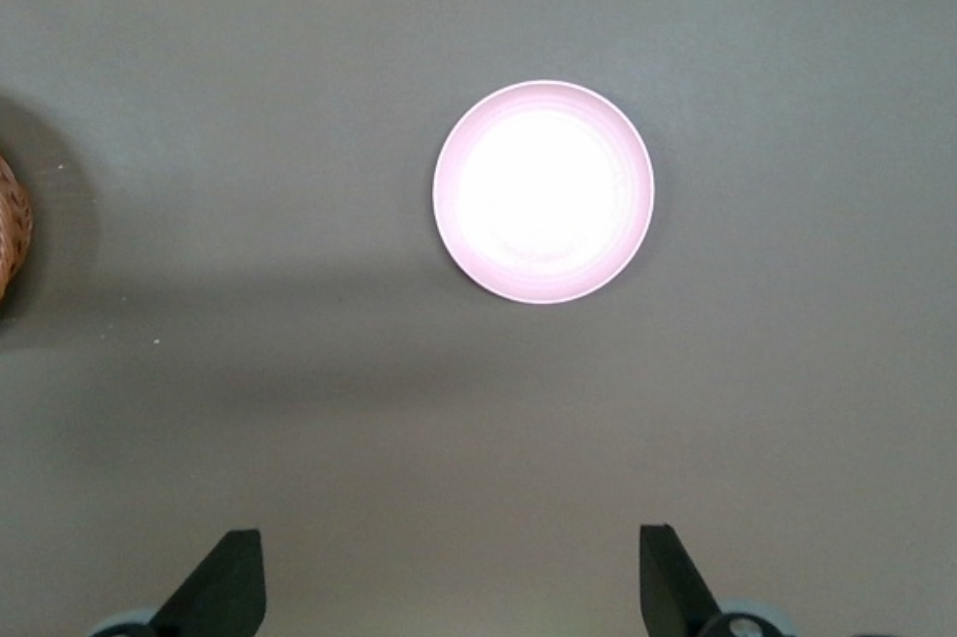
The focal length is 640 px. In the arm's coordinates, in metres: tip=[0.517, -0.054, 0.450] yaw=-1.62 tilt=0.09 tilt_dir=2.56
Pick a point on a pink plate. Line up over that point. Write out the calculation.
Pink plate: at (543, 195)
Spot straight below the gripper: (498, 278)
Error right in the image ≈ 0.041 m
Error up in the image ≈ 0.075 m
Image right, in the arm's axes = (cos(yaw), sin(yaw)) = (cos(-1.62), sin(-1.62)) = (-0.049, -0.999)
Image up, in the arm's axes = (-sin(yaw), cos(yaw)) = (0.999, -0.049)
Move = error right · image right + error up · image up = 0.041 · (-0.049, -0.999) + 0.075 · (0.999, -0.049) = (0.073, -0.045) m
Target = tip + move = (0.517, -0.054) + (0.073, -0.045) = (0.590, -0.099) m
Length of the move = √(0.073² + (-0.045)²) = 0.086 m
Lined up before moving (within 0.02 m)? 0.086 ≥ 0.02, so no
